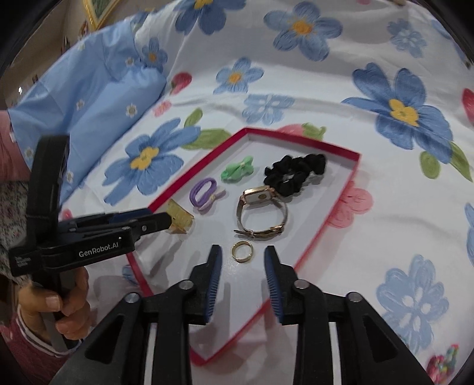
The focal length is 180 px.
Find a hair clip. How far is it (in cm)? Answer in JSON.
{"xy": [234, 171], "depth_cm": 25.8}
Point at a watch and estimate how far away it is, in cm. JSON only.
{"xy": [265, 193], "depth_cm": 21.0}
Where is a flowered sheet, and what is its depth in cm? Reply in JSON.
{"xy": [372, 78], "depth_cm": 25.6}
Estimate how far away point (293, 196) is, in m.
0.216
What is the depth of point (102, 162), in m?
0.449
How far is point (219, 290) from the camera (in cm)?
16.8
